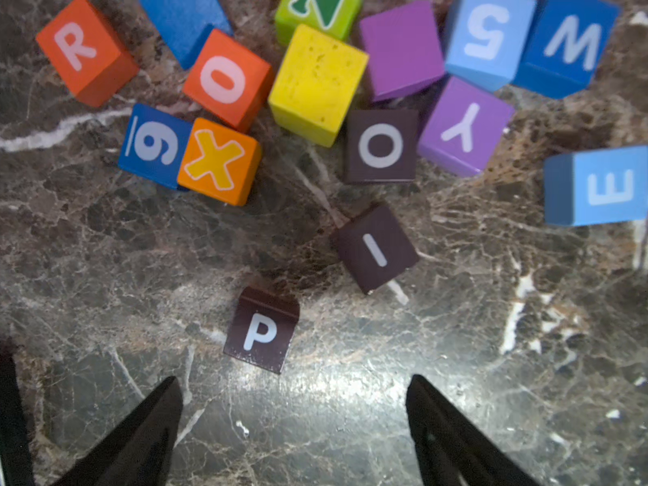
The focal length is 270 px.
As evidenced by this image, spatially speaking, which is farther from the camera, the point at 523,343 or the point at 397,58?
the point at 523,343

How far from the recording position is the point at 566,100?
13.9 centimetres

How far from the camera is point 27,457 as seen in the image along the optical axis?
5.50 inches

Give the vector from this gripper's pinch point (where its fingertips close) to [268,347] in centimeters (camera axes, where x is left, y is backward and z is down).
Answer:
(1.5, -3.2, -0.2)

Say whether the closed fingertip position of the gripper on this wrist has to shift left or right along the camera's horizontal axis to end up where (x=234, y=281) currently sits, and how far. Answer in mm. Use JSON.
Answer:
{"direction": "left", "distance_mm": 36}

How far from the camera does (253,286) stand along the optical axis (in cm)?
14.0

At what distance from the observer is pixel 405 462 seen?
0.155 metres

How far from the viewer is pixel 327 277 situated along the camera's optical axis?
141 mm

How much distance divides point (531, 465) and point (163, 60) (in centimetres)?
27.0

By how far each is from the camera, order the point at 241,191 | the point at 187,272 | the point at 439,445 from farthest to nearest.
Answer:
the point at 187,272
the point at 241,191
the point at 439,445

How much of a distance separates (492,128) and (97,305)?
208 mm

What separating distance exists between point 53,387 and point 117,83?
0.523 feet

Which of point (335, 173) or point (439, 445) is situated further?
point (335, 173)

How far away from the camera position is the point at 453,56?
0.387 feet

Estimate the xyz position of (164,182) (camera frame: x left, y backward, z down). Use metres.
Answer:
(0.073, -0.116, -0.026)

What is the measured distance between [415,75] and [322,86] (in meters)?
0.043

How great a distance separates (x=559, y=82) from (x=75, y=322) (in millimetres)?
257

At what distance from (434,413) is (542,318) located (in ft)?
0.335

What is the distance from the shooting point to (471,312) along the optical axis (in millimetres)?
148

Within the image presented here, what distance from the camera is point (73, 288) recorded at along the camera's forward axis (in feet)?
0.436

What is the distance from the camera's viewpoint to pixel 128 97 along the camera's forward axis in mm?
124

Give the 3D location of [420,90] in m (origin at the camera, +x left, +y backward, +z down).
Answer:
(-0.043, -0.129, -0.065)

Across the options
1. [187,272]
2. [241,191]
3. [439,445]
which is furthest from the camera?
[187,272]

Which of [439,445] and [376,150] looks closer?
[439,445]

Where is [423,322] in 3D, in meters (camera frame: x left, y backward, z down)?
(-0.049, -0.147, 0.038)

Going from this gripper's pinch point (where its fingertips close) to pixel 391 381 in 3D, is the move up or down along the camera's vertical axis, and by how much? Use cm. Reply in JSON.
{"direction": "down", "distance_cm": 2.0}

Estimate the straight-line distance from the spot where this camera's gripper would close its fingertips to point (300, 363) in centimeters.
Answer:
5.2
